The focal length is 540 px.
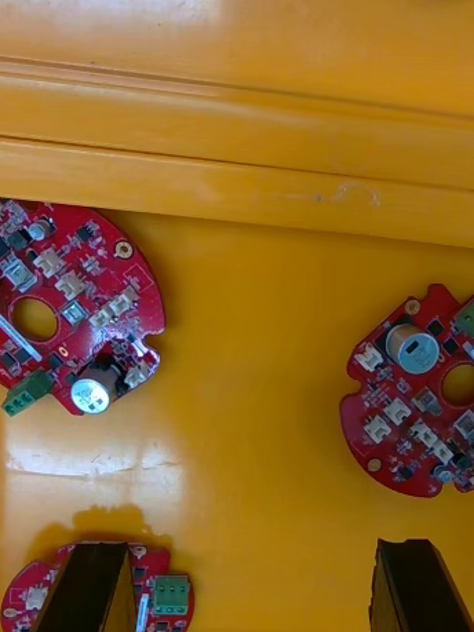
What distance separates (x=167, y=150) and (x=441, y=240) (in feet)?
0.250

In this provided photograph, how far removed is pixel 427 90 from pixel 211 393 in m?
0.145

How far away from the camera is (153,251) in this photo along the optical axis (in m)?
0.211

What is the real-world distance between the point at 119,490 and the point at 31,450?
0.043 metres

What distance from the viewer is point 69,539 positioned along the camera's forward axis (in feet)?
0.870

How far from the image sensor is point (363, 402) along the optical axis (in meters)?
0.219

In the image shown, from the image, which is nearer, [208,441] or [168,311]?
[168,311]

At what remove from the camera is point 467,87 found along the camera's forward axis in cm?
18.8

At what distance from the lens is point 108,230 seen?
195mm

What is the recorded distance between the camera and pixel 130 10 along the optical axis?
182 millimetres

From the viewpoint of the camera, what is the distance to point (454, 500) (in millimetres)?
252

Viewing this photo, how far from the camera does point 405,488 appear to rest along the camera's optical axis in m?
0.232

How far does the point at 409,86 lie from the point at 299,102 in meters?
0.041

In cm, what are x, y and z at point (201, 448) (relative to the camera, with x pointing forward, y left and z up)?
(24.3, 1.6, -5.9)

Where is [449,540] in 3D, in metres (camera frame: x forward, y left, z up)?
(0.261, -0.104, -0.109)

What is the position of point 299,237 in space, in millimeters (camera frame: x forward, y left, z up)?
(208, -24, 30)

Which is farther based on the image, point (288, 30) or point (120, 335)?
point (120, 335)

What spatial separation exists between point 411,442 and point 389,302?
0.060 metres

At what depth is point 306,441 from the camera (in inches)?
9.49

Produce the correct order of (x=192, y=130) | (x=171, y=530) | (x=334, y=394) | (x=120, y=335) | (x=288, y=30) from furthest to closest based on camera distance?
1. (x=171, y=530)
2. (x=334, y=394)
3. (x=120, y=335)
4. (x=288, y=30)
5. (x=192, y=130)

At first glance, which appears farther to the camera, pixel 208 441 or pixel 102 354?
pixel 208 441

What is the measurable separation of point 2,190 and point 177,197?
4.5 cm

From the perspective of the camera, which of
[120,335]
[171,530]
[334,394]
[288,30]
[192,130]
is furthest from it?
[171,530]
